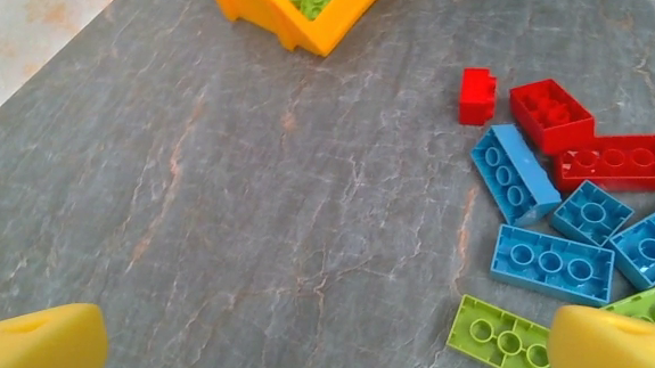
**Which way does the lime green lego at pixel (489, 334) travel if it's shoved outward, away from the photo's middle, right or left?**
right

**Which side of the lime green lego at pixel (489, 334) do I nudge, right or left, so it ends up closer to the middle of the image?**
right

